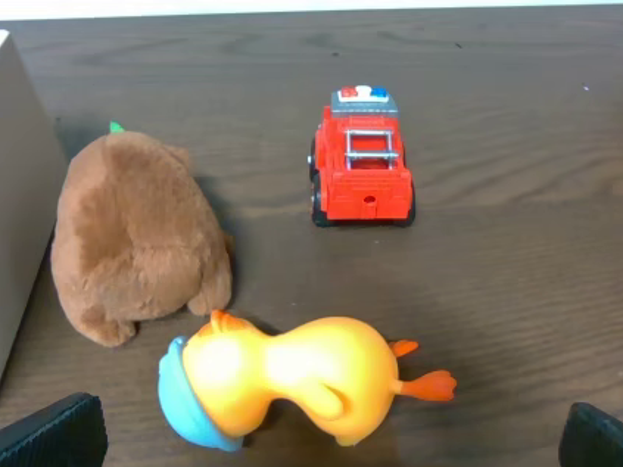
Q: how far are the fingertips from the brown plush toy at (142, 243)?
Around 15.4 cm, I'd say.
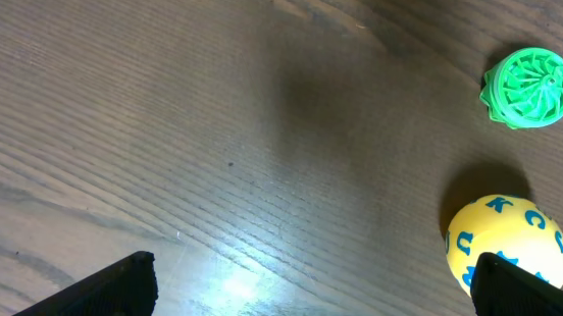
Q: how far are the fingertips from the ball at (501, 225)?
Around 13.4 cm, I'd say.
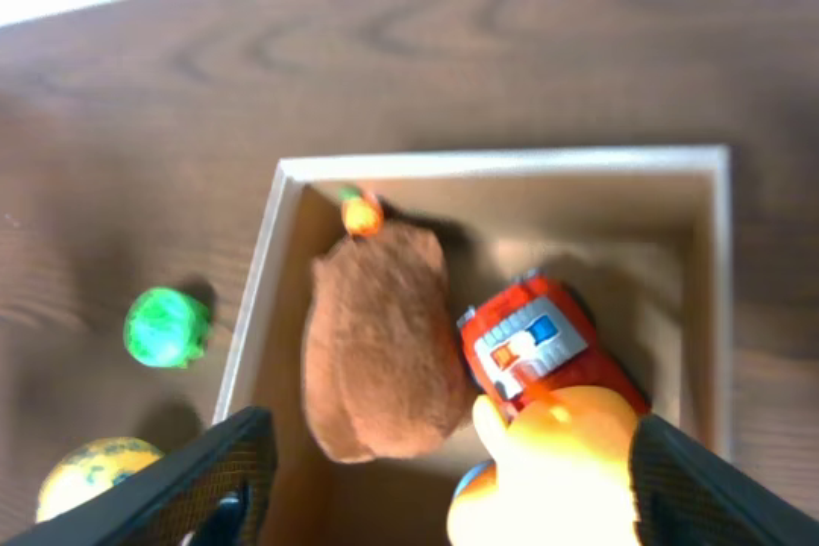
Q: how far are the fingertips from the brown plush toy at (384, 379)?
Around 10.6 cm, I'd say.
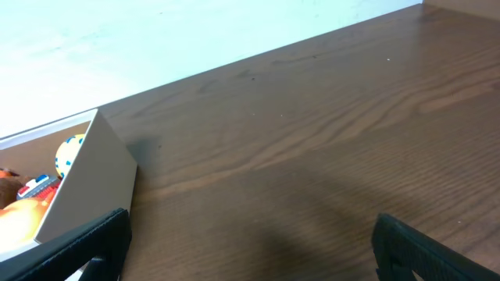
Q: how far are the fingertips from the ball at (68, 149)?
Around 28.1 cm, I'd say.
